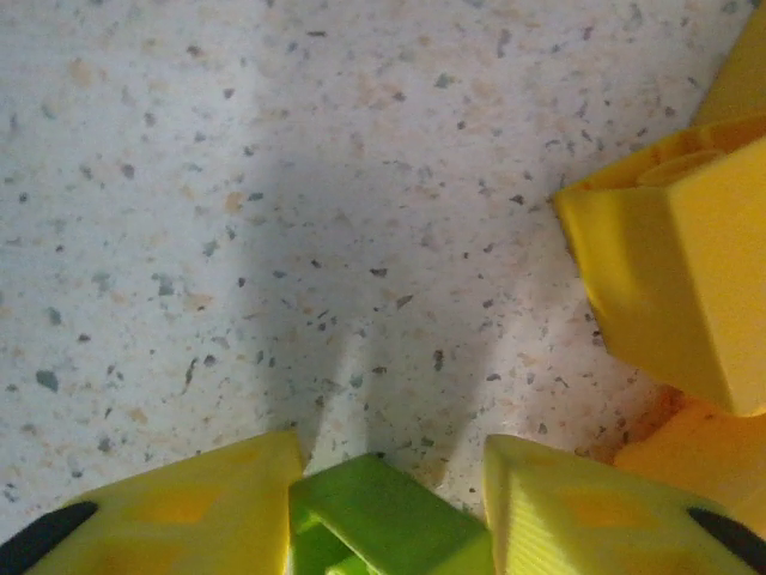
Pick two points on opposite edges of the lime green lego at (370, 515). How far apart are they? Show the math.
Real span ≈ 3.2 cm
Endpoints: (291, 515), (469, 515)
Apparent span = 469 - 291 = 178 px
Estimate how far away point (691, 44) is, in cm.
9.3
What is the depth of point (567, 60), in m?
0.089
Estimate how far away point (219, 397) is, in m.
0.089
